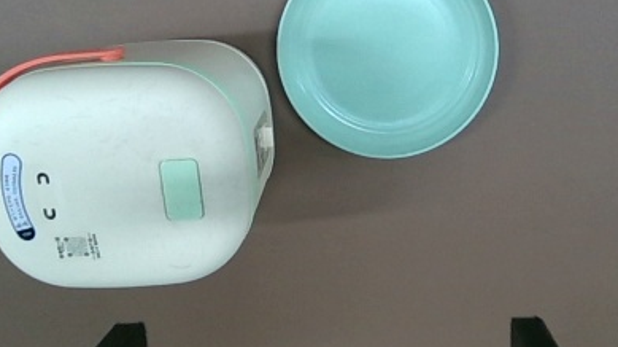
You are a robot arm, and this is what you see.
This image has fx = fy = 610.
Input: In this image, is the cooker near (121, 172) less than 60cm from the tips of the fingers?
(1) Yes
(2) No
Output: (1)
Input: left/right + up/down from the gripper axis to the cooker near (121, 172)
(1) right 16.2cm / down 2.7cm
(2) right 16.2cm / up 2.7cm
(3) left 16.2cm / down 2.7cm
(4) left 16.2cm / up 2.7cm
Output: (3)
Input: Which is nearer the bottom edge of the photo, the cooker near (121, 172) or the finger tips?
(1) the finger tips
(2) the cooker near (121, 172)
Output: (1)
